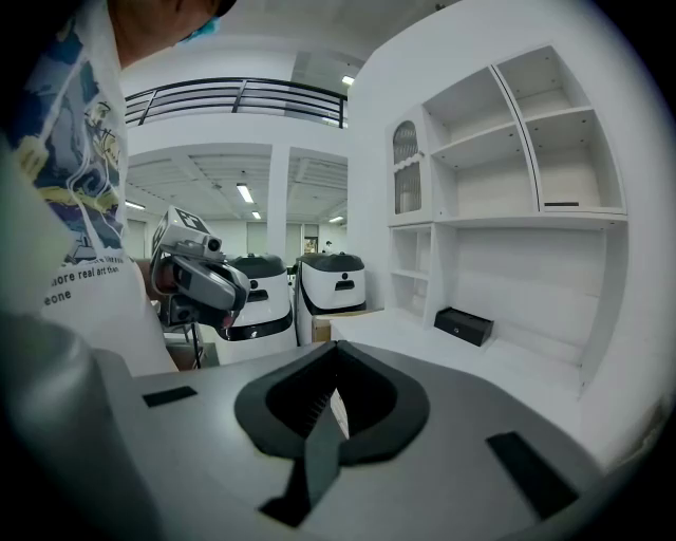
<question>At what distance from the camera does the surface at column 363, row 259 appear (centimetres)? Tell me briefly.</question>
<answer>The surface at column 363, row 259 sits 159.7 cm from the camera.</answer>
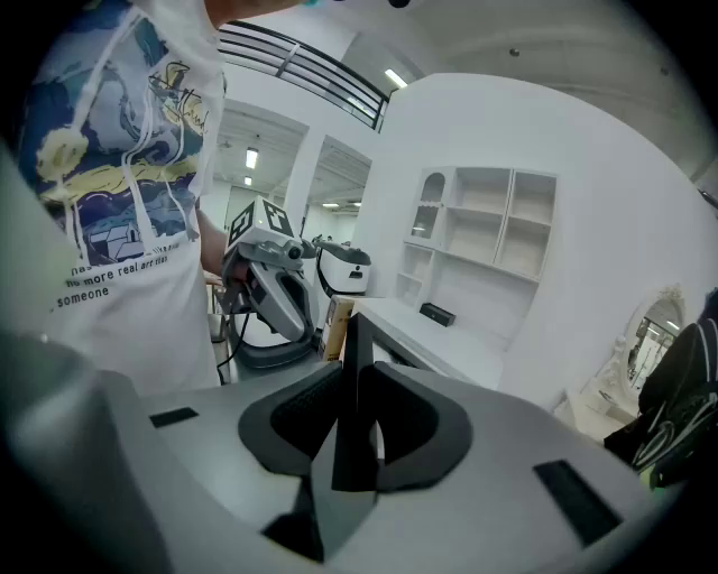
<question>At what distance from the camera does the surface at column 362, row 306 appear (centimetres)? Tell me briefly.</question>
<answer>The surface at column 362, row 306 sits 114.4 cm from the camera.</answer>
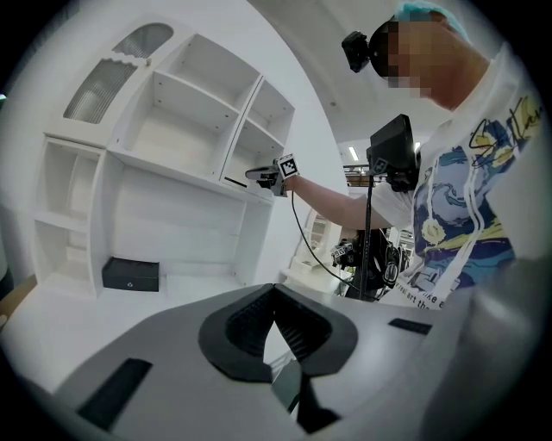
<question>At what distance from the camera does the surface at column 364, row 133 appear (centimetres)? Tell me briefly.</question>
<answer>The surface at column 364, row 133 sits 334.4 cm from the camera.</answer>
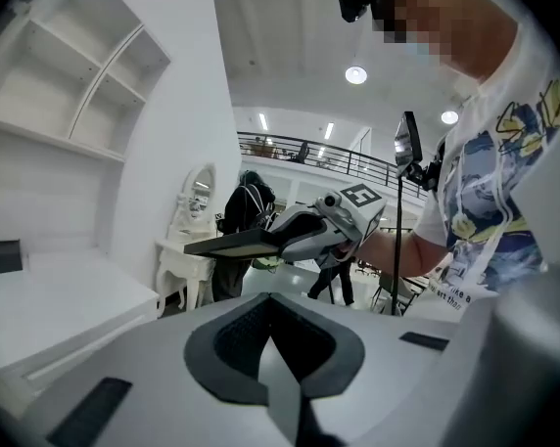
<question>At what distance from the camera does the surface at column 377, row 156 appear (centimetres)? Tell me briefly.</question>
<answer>The surface at column 377, row 156 sits 457.1 cm from the camera.</answer>
